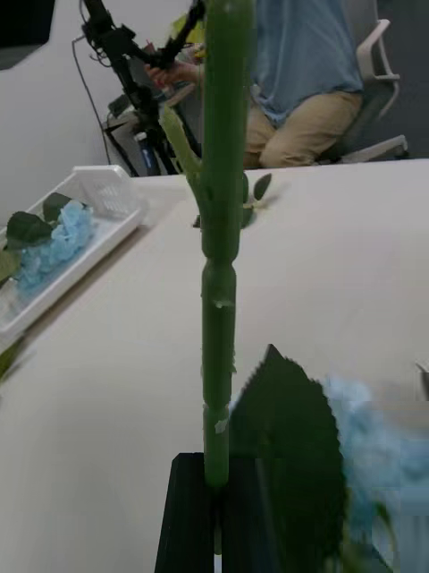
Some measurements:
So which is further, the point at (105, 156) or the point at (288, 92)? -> The point at (105, 156), it's more distant.
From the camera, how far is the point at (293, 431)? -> It's about 0.2 m away.
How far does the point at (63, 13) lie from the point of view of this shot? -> Close to 1.9 m.
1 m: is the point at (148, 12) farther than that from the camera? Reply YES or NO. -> YES
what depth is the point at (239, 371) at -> 0.3 m from the camera.
